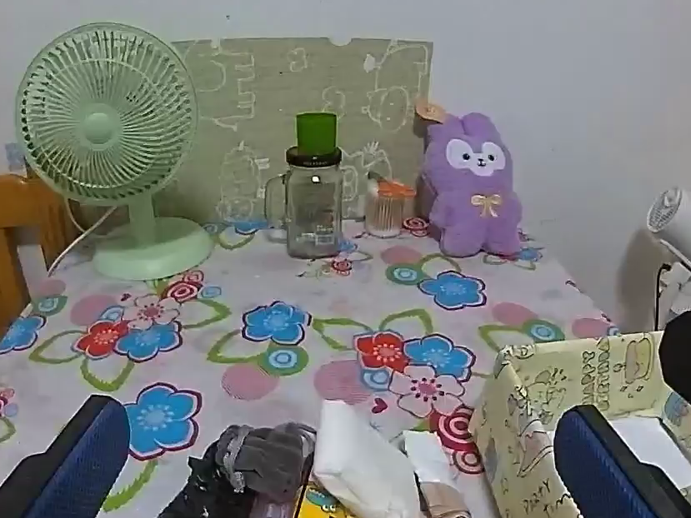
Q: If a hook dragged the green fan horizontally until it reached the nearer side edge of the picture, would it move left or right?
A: left
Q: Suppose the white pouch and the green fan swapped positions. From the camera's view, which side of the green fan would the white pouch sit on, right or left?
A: left
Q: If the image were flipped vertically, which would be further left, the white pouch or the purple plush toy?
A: the white pouch
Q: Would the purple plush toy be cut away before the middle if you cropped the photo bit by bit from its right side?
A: yes
